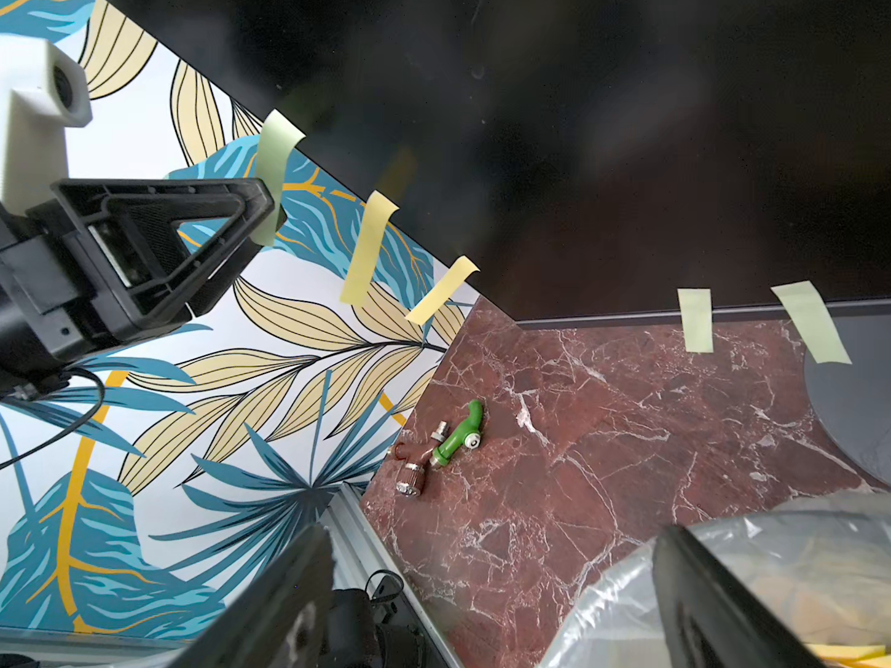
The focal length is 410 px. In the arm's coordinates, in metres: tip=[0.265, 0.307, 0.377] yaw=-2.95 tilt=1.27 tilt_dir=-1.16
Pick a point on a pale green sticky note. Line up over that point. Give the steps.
Pale green sticky note: pixel (275, 157)
Spot straight below the gripper: (776, 664)
Gap right in the image ≈ -0.115 m
Gap up in the image ≈ 0.199 m
Image right, in the arm's axes = (cos(yaw), sin(yaw)) = (cos(-2.95), sin(-2.95)) = (-0.982, -0.190)
Image up, in the arm's axes = (-sin(yaw), cos(yaw)) = (0.190, -0.982)
Move = gap right × image right + gap up × image up = -0.115 × (-0.982, -0.190) + 0.199 × (0.190, -0.982) = (0.151, -0.174) m
Goal = tip + move = (0.265, 0.307) + (0.151, -0.174) = (0.416, 0.133) m
Distance to move = √(0.151² + (-0.174)²) = 0.230 m
Lined up before the move (within 0.02 m)? 0.230 ≥ 0.02, so no
